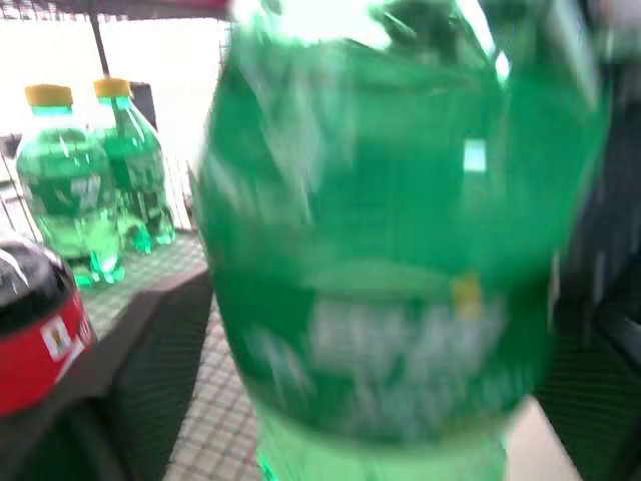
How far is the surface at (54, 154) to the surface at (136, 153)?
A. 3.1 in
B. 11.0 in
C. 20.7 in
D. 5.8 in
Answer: A
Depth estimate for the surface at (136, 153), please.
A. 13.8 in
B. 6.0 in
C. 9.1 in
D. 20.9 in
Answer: A
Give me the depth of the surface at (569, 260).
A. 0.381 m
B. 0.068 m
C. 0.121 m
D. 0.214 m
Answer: B
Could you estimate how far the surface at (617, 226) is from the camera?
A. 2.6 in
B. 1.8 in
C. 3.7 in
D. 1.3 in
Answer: A
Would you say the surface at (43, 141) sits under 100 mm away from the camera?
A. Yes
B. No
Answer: B
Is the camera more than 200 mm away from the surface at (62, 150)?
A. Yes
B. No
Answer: A
